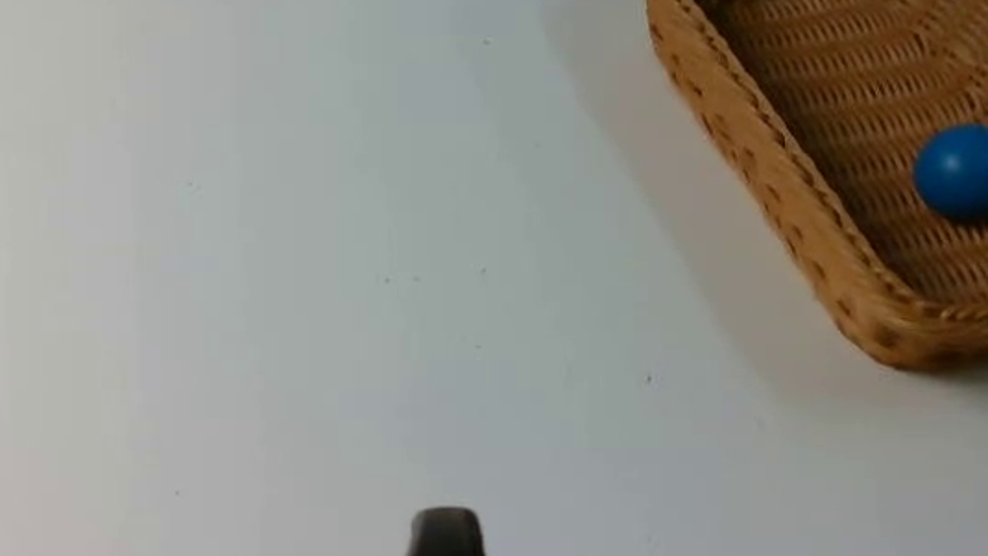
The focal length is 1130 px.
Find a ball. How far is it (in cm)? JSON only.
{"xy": [953, 170], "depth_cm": 52.5}
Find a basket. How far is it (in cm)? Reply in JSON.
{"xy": [730, 104], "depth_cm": 53.1}
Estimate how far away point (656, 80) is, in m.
0.609
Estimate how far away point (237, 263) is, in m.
0.516
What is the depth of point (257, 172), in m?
0.554
